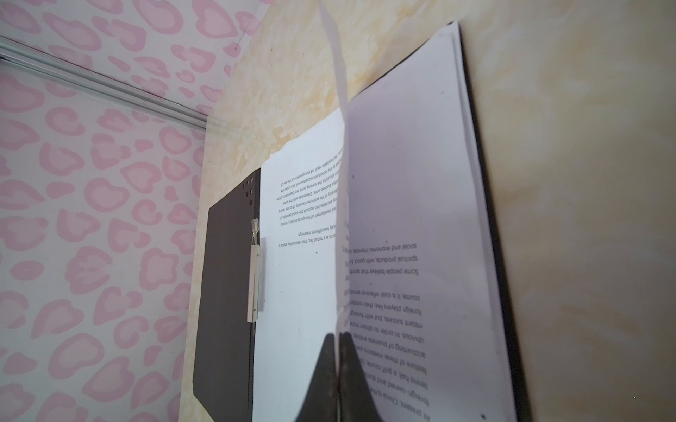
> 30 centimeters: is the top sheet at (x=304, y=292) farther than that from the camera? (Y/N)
N
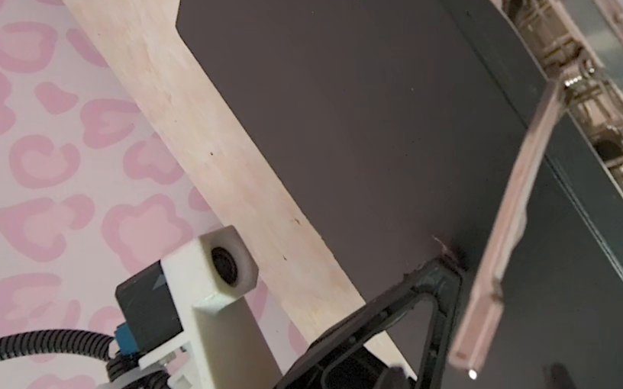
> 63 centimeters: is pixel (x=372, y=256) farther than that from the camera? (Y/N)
N
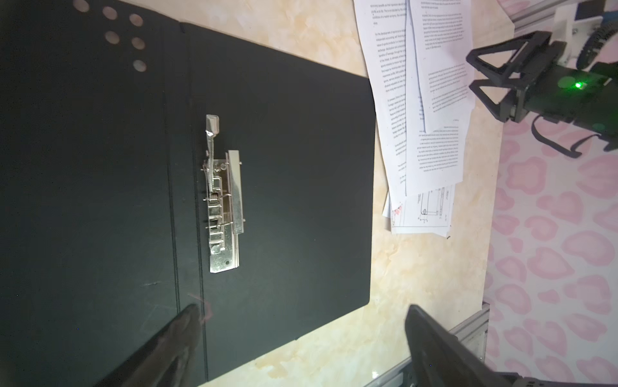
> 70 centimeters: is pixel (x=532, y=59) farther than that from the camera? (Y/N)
N
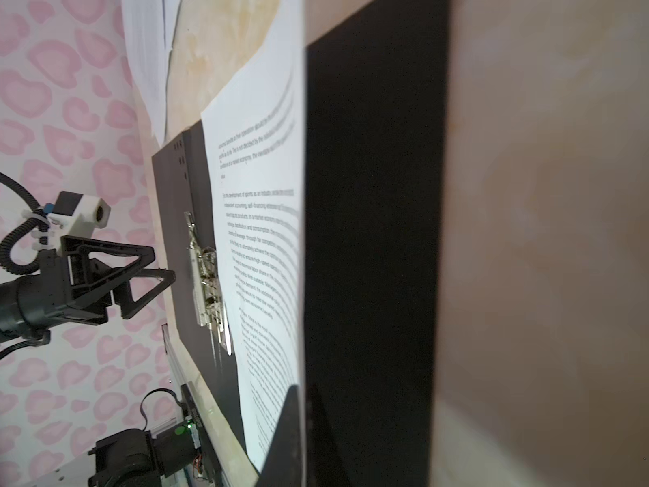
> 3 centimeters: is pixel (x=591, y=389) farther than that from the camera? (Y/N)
Y
